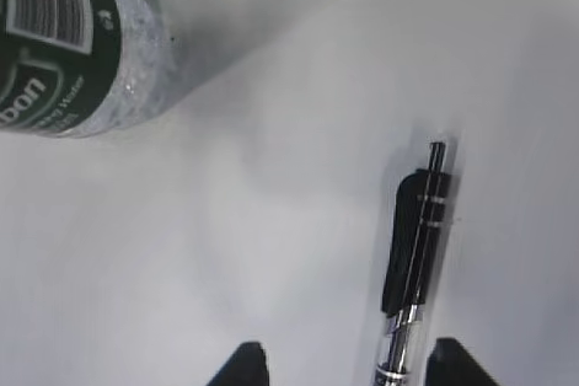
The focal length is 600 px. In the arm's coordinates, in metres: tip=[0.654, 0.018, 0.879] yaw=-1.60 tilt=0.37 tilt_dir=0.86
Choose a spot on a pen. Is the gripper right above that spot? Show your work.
Pen: at (422, 198)
Where the gripper would land: (405, 267)
Gap right in the image ~ 0.003 m
Gap up in the image ~ 0.022 m
Image right, in the arm's axes = (cos(yaw), sin(yaw)) = (cos(-1.60), sin(-1.60)) = (-0.029, -1.000)
Image up, in the arm's axes = (-sin(yaw), cos(yaw)) = (1.000, -0.029)
Move = gap right * image right + gap up * image up = 0.003 * (-0.029, -1.000) + 0.022 * (1.000, -0.029) = (0.022, -0.004) m
Goal = tip + move = (0.654, 0.018) + (0.022, -0.004) = (0.676, 0.014) m
Length of the move = sqrt(0.022**2 + (-0.004)**2) = 0.022 m
Lined up (within 0.02 m)? 0.022 >= 0.02, so no
